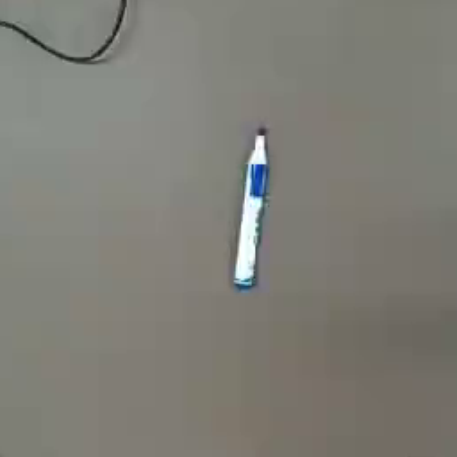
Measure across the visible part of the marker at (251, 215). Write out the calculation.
True size: about 13.7 cm
Opposite edges: (243, 288), (262, 129)
Apparent size = sqrt((262 - 243)^2 + (288 - 129)^2) = 160 px
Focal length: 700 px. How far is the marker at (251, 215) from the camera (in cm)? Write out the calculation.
Distance from the camera = focal length * true size / apparent size = 700 * 13.7 / 160 = 59.9 cm
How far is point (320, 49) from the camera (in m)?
0.578
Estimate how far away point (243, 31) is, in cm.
57.9
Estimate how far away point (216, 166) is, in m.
0.593
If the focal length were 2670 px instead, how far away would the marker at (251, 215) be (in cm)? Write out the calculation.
Distance from the camera = focal length * true size / apparent size = 2670 * 13.7 / 160 = 228.6 cm
